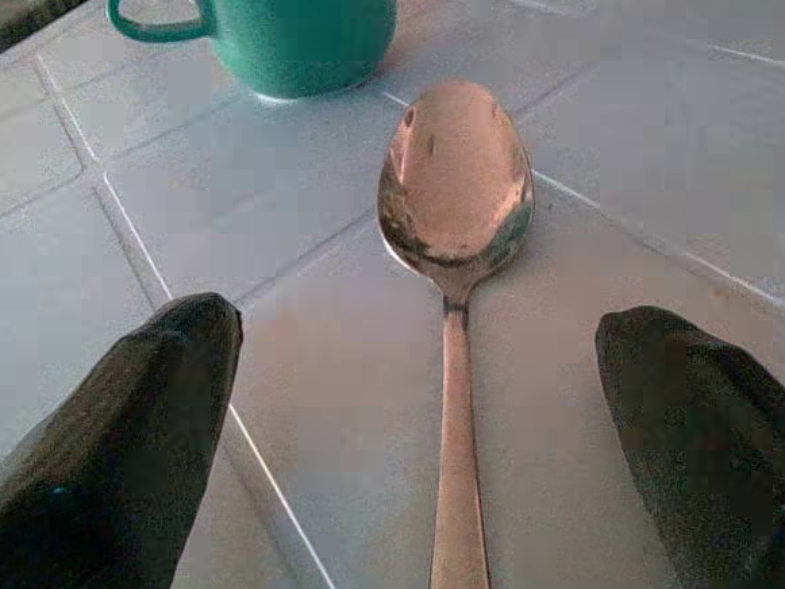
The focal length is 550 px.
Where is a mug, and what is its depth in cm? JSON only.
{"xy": [297, 35], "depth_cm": 19.1}
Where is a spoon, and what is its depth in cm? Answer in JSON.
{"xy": [457, 184], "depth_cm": 13.6}
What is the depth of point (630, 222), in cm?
14.2
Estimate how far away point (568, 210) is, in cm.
14.9
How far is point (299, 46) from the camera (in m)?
0.194
